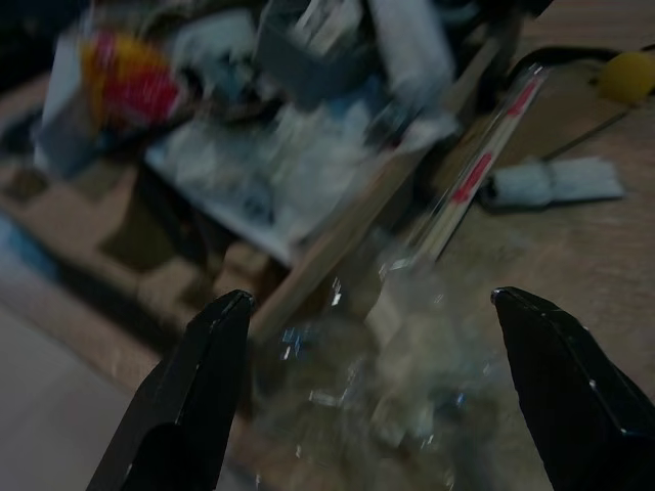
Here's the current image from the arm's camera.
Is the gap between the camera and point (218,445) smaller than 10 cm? Yep
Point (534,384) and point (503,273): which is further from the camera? point (503,273)
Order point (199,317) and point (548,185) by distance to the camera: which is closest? point (199,317)
